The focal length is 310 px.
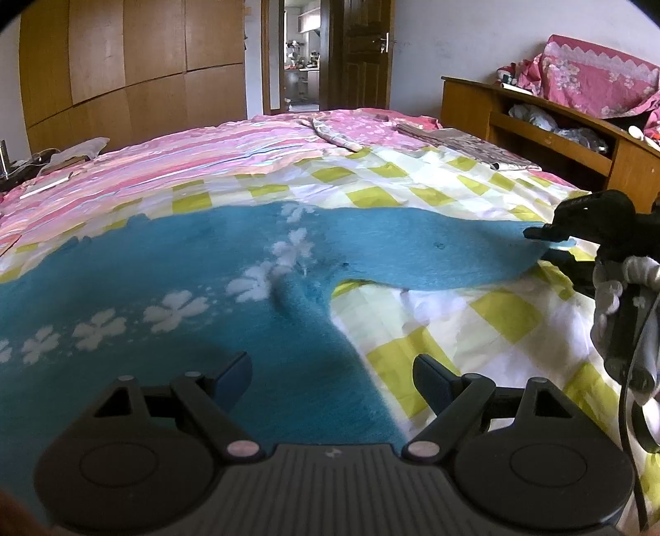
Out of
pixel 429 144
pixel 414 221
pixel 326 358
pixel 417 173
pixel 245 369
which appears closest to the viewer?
pixel 245 369

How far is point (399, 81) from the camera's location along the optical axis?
1972 millimetres

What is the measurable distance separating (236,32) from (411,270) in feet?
7.227

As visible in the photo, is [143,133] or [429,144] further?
[143,133]

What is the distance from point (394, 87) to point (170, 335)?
8.253 ft

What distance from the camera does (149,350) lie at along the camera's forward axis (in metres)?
0.184

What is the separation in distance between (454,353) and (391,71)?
2.511 meters

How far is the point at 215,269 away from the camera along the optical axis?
24.7cm

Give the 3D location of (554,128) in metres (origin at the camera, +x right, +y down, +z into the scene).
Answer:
(0.895, -0.638, 0.877)

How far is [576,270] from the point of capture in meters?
0.237

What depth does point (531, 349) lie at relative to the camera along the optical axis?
20.4 centimetres

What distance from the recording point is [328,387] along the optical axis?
16.8 cm

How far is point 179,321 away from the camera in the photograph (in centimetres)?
20.5

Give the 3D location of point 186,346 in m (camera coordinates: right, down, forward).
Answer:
(-0.098, 0.040, 0.188)

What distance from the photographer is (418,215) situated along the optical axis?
0.324m

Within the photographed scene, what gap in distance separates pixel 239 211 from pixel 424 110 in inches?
84.63

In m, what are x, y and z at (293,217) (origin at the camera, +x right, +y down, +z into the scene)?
(-0.039, -0.068, 0.296)

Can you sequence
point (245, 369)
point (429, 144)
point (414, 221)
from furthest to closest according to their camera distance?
point (429, 144) → point (414, 221) → point (245, 369)

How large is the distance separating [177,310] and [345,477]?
0.668 feet

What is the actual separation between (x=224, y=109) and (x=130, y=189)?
1.725 m

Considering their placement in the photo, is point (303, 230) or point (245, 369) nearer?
point (245, 369)

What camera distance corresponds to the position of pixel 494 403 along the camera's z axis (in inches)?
3.31

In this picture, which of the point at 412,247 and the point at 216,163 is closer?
the point at 412,247
